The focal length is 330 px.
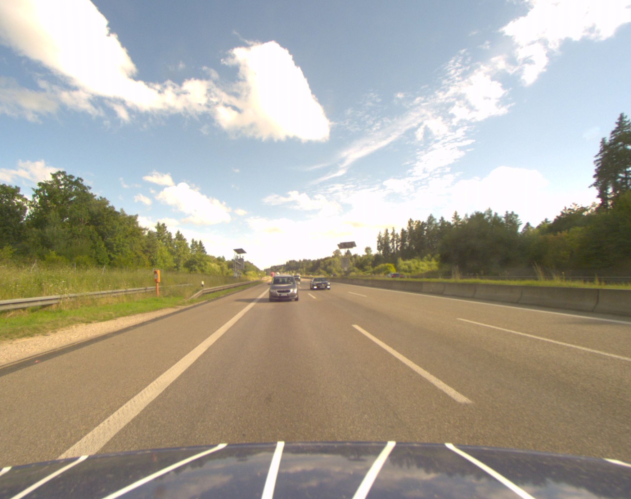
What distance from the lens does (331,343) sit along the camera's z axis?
7826mm

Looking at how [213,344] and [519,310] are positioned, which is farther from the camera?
[519,310]

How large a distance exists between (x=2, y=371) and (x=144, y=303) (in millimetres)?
12274

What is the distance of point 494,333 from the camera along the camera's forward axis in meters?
8.91

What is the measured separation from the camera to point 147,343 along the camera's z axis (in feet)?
26.1

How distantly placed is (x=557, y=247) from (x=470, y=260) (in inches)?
834

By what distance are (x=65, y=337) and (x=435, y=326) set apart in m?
10.9

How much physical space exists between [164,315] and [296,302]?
7.66 metres

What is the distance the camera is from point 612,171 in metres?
83.2

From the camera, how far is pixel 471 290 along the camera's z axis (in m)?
19.4

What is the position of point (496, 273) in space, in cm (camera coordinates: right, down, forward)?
(2790, 407, 5481)

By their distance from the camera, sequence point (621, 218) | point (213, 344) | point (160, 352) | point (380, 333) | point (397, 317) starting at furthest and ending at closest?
point (621, 218) → point (397, 317) → point (380, 333) → point (213, 344) → point (160, 352)

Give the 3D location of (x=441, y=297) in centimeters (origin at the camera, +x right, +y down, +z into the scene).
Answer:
(752, 300, 2083)

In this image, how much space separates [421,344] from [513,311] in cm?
763

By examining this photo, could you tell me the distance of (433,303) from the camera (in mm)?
16953

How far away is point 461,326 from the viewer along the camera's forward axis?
1002cm

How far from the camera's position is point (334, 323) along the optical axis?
1098 cm

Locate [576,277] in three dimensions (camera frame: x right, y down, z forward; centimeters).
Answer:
(2499, 297, 3468)

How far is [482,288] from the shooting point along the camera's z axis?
18.3 metres

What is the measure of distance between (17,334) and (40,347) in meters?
1.24

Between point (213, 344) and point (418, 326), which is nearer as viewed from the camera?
point (213, 344)

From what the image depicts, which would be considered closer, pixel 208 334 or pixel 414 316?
pixel 208 334

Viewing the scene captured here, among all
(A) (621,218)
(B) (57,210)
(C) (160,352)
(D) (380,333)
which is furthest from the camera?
(B) (57,210)
